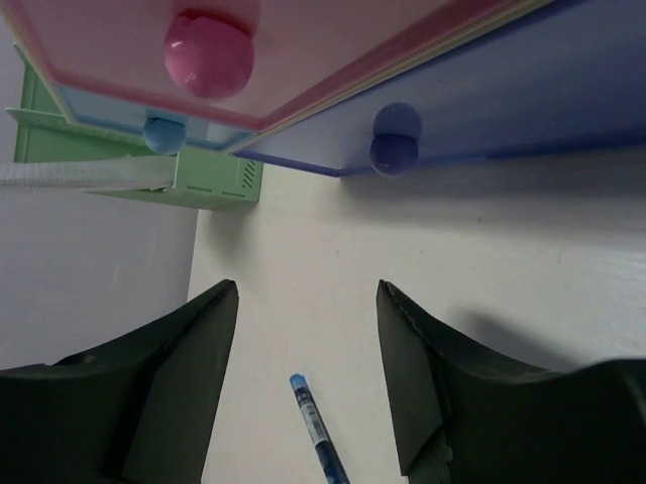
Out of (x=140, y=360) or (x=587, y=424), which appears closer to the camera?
(x=587, y=424)

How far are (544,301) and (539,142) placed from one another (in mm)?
54

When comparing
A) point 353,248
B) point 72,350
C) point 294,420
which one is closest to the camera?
point 353,248

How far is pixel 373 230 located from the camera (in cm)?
23.4

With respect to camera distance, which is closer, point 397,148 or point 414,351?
point 414,351

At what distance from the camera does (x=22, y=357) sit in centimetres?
70.9

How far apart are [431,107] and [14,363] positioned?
871 mm

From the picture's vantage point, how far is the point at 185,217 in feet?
2.674

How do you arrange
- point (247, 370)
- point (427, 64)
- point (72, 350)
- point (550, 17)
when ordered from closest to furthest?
point (550, 17) → point (427, 64) → point (247, 370) → point (72, 350)

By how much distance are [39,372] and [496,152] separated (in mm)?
154

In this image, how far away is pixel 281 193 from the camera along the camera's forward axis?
0.382 metres

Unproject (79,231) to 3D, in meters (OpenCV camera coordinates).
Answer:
(-0.457, -0.031, 0.733)

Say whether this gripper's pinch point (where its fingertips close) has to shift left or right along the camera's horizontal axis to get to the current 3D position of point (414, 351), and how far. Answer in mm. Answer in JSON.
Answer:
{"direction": "right", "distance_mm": 27}

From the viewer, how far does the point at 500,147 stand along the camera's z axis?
0.144 meters

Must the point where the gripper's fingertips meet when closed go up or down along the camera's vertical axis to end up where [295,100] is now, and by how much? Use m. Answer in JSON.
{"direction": "up", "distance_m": 0.063}

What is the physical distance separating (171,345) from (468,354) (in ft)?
0.208

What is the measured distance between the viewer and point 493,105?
10.1 cm

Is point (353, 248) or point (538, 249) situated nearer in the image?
point (538, 249)

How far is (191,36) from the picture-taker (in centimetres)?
7.7

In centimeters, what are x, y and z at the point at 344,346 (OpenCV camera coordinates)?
(1.3, 6.2, 24.7)

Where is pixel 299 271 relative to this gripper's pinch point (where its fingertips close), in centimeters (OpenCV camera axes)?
(-1.3, 0.3, 17.3)

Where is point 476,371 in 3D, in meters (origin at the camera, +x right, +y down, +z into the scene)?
(0.026, 0.021, 0.068)

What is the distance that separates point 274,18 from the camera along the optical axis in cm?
7.6

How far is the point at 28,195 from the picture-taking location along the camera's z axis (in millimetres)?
695

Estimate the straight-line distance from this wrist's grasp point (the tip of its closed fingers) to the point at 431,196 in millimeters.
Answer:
85

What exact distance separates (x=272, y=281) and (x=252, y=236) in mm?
91

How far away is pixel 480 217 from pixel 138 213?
75.0 centimetres
